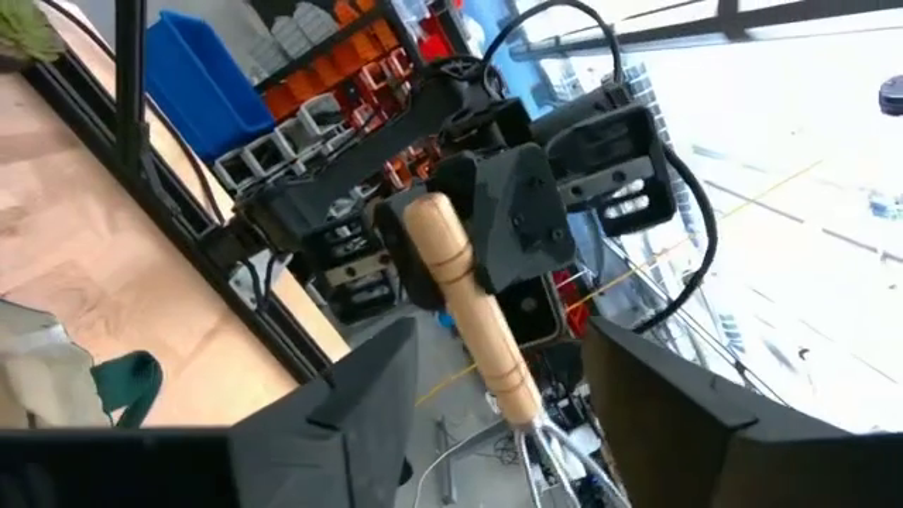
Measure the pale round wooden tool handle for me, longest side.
0.094 m
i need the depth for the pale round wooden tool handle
0.152 m
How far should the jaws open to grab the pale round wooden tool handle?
0.016 m
